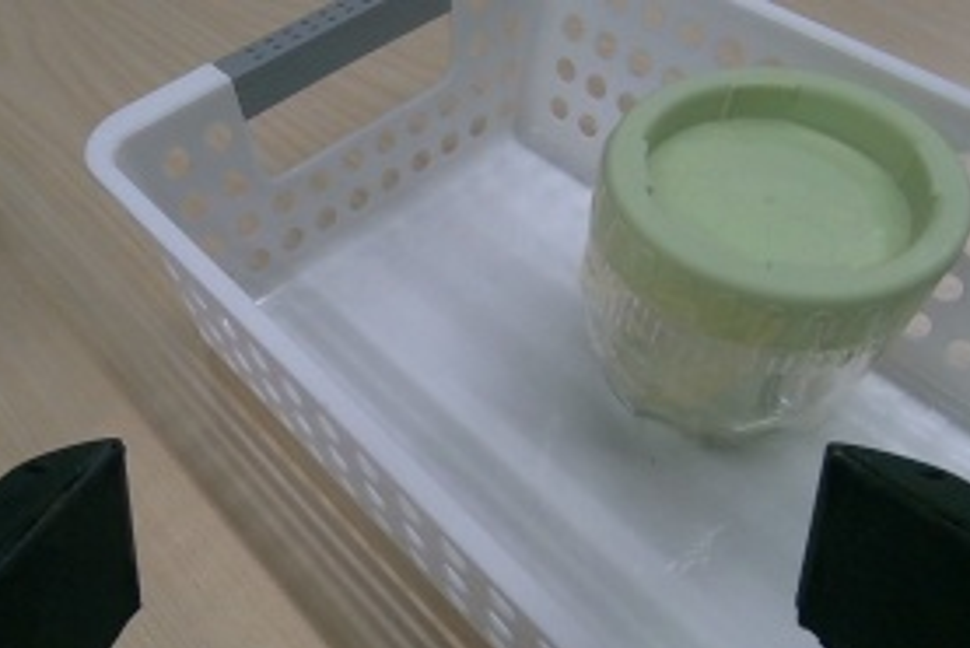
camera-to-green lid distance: 18 cm
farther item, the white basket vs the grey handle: The white basket
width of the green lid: 7 cm
